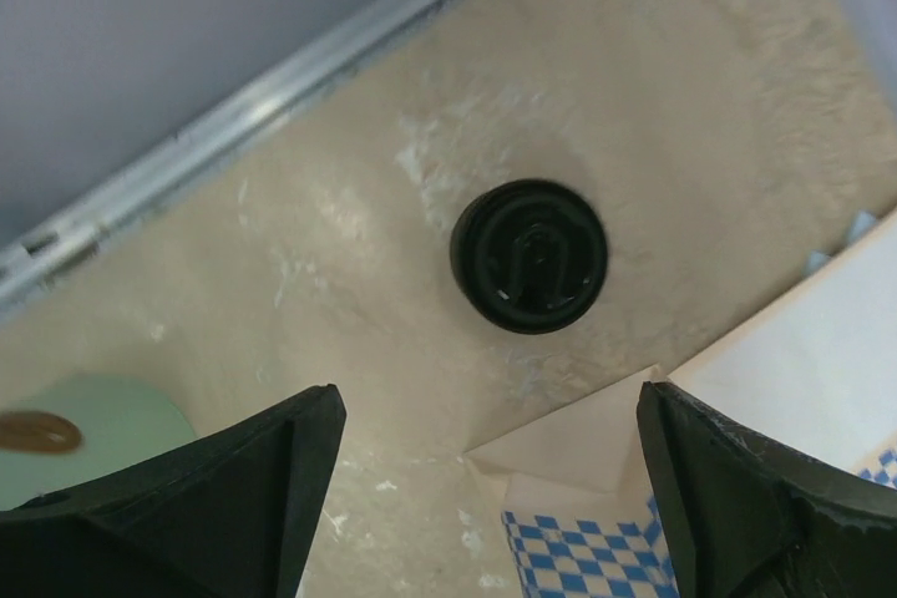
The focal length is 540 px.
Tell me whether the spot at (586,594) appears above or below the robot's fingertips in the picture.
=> below
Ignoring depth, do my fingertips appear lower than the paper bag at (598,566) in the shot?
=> no
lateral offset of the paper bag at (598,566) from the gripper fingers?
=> right 0.046 m
